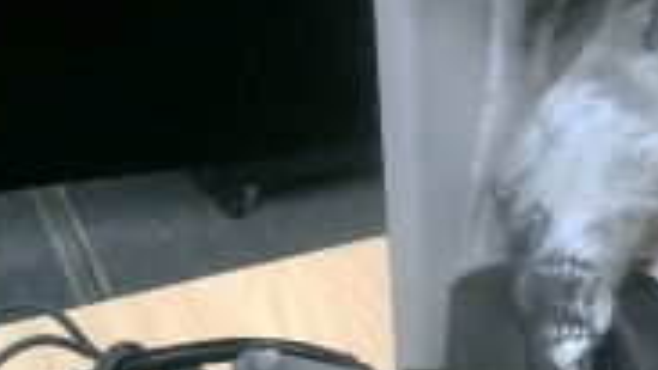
Would the spot at (5, 224) be farther from the viewpoint than the spot at (44, 343)? Format: JSON
Answer:
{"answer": true}
distance from camera to the spot at (109, 310) in feet? Format: JSON
Answer:
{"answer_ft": 1.4}
What's the distance to the spot at (188, 149) from the camera position in feet? Format: JSON
Answer:
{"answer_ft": 4.8}
Which of the spot at (346, 170) and the spot at (296, 37) is the camera farther from? Format: JSON
Answer:
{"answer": "spot at (346, 170)"}
depth of the spot at (167, 80)
Give it in feet. Format: JSON
Answer:
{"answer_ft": 4.5}
How far from the spot at (167, 80) is the spot at (346, 170) in feet? Format: JSON
Answer:
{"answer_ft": 1.8}
In three-dimensional space, how far apart are the spot at (296, 37) and the spot at (44, 343) in feet? Format: JSON
Answer:
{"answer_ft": 3.4}
